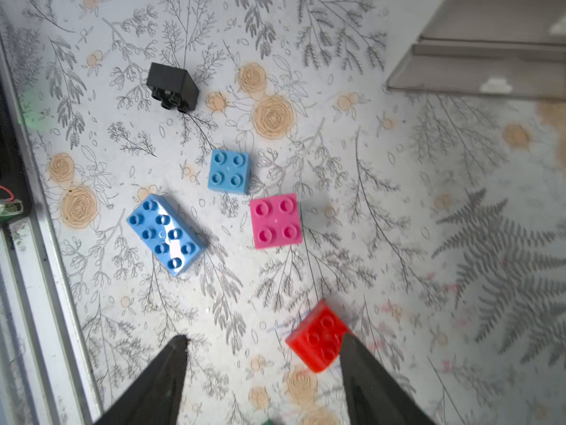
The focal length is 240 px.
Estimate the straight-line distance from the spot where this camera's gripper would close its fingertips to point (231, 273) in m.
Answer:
0.124

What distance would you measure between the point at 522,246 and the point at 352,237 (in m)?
0.139

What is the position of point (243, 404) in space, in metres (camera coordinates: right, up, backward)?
(-0.035, -0.156, -0.205)

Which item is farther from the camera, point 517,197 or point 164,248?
point 517,197

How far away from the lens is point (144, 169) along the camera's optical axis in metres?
0.216

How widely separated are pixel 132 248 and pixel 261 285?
0.410 ft

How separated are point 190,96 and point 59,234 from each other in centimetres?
17.6

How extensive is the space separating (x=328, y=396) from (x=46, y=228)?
297 millimetres

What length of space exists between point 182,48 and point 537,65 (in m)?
0.284

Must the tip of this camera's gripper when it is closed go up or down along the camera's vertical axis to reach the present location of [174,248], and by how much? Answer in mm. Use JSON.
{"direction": "up", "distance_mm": 22}

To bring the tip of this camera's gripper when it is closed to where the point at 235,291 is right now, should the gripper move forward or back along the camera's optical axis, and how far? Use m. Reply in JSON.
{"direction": "forward", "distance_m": 0.116}

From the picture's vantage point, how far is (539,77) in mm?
196

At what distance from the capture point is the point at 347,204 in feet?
0.712

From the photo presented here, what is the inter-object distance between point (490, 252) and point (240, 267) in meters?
0.213

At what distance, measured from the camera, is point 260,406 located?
0.206 m

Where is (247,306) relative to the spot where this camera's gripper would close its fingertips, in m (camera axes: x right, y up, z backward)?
(-0.025, -0.027, -0.115)

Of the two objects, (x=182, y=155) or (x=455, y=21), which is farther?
(x=182, y=155)

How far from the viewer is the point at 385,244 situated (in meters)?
0.215

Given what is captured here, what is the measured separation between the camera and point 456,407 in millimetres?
208

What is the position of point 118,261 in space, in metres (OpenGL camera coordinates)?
(-0.155, -0.043, -0.211)

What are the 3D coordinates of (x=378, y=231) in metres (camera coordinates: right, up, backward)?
(0.082, -0.015, -0.216)

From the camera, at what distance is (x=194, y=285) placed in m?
0.211

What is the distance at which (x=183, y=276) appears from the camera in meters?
0.211

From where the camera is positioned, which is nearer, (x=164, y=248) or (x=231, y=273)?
(x=164, y=248)

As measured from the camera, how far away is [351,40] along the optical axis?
22.5 centimetres

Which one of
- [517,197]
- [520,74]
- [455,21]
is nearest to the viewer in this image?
[455,21]

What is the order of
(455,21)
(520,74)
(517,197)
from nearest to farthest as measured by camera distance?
(455,21) → (520,74) → (517,197)
